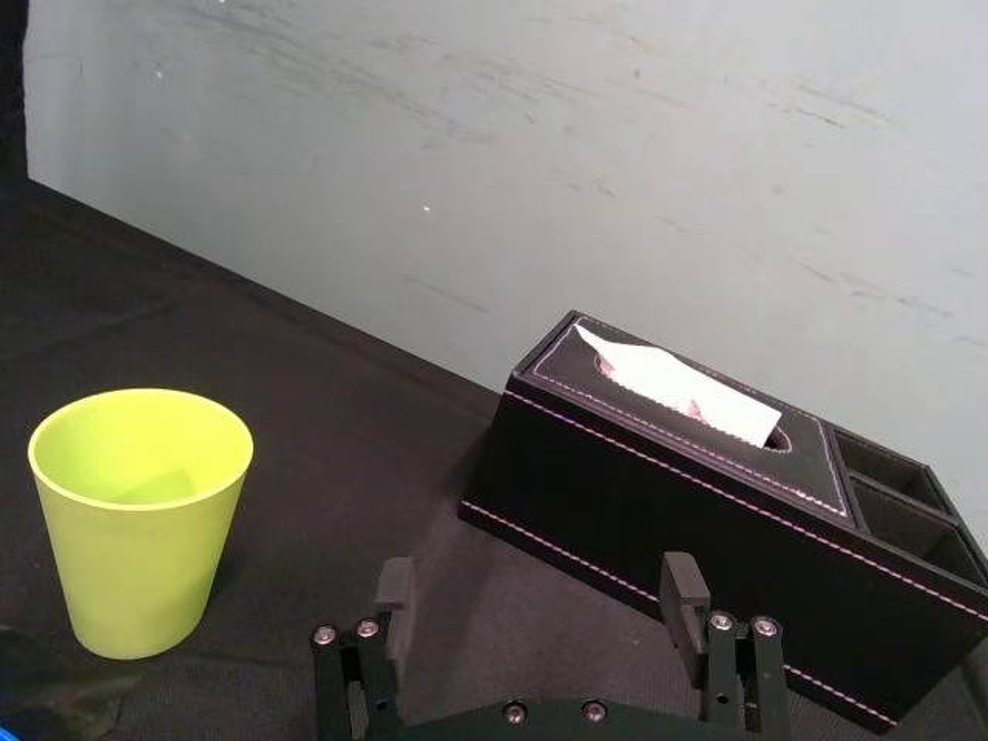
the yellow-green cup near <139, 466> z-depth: 22.6 centimeters
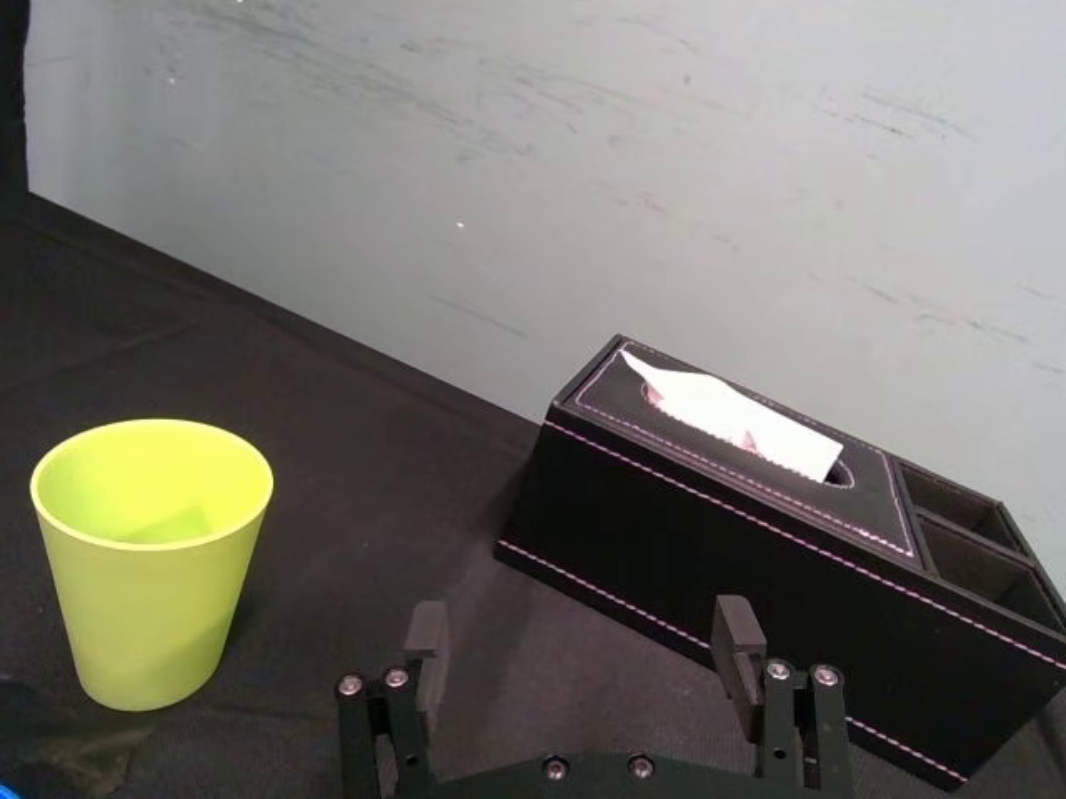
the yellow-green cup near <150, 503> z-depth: 22.6 centimeters
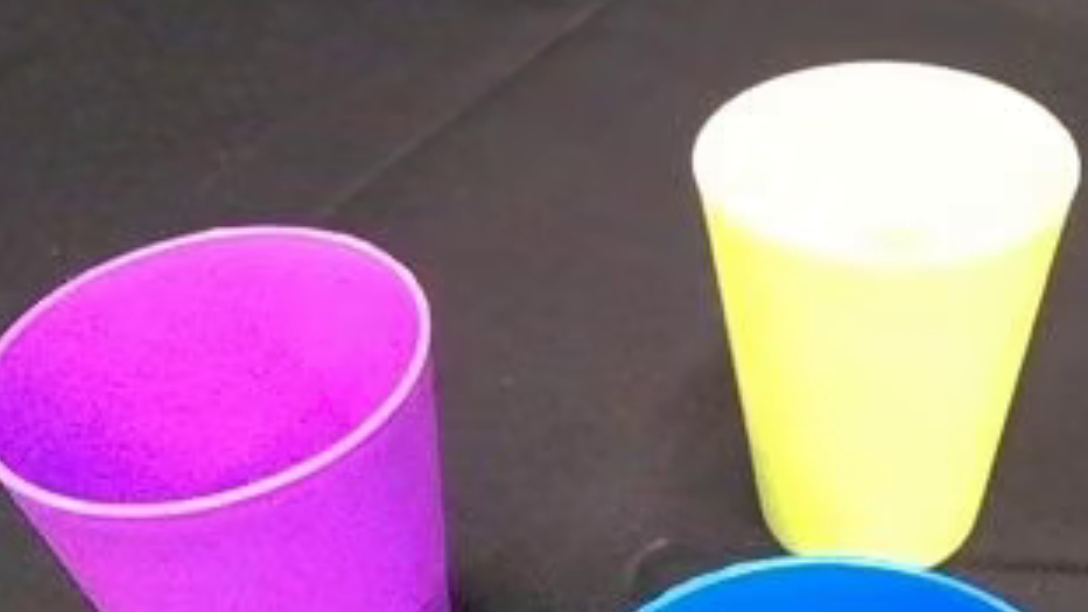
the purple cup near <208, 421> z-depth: 23.1 centimeters
